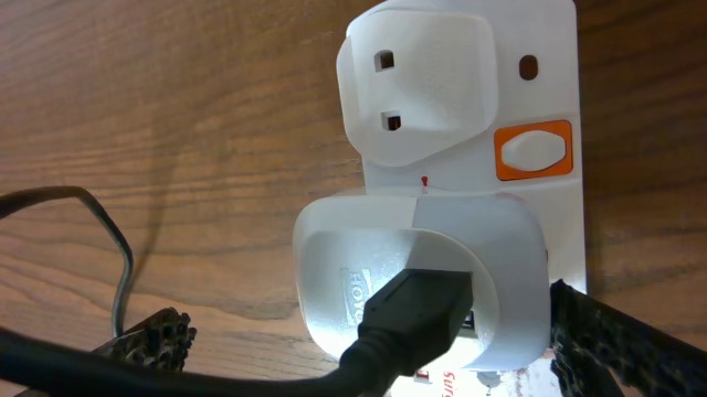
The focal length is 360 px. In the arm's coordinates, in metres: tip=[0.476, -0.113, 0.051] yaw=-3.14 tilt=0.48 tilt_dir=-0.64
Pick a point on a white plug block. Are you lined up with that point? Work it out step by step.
White plug block: at (415, 61)
Spot straight below the gripper: (352, 324)
Offset right in the image ≈ 0.009 m
Offset up in the image ≈ 0.072 m
Image right, in the arm's axes = (cos(yaw), sin(yaw)) = (cos(-3.14), sin(-3.14)) = (-1.000, -0.002)
Image up, in the arm's axes = (-sin(yaw), cos(yaw)) = (0.002, -1.000)
Move = offset right · image right + offset up · image up = 0.009 · (-1.000, -0.002) + 0.072 · (0.002, -1.000) = (-0.009, -0.072) m
New position = tip + move = (0.476, -0.113) + (-0.009, -0.072) = (0.467, -0.185) m
Distance to move = √((-0.009)² + (-0.072)²) = 0.073 m
Lined up (within 0.02 m)? 0.073 ≥ 0.02, so no
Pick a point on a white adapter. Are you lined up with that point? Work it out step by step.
White adapter: at (457, 66)
Spot straight below the gripper: (352, 324)
Offset right in the image ≈ 0.021 m
Offset up in the image ≈ 0.070 m
Image right, in the arm's axes = (cos(yaw), sin(yaw)) = (cos(-3.14), sin(-3.14)) = (-1.000, -0.002)
Image up, in the arm's axes = (-sin(yaw), cos(yaw)) = (0.002, -1.000)
Move = offset right · image right + offset up · image up = 0.021 · (-1.000, -0.002) + 0.070 · (0.002, -1.000) = (-0.021, -0.070) m
New position = tip + move = (0.476, -0.113) + (-0.021, -0.070) = (0.455, -0.183) m
Distance to move = √((-0.021)² + (-0.070)²) = 0.073 m
Lined up (within 0.02 m)? 0.073 ≥ 0.02, so no
